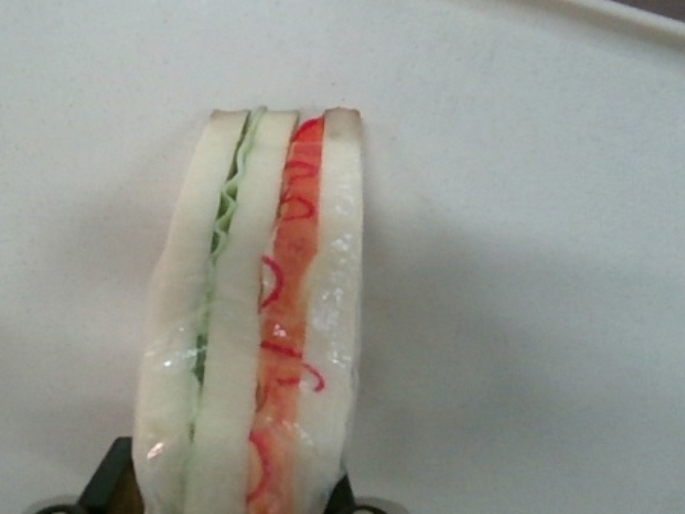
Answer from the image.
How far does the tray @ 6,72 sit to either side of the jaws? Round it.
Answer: left 7 centimetres
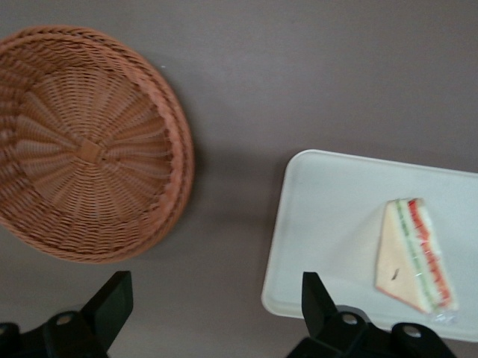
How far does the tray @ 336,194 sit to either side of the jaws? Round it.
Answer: right 15 centimetres
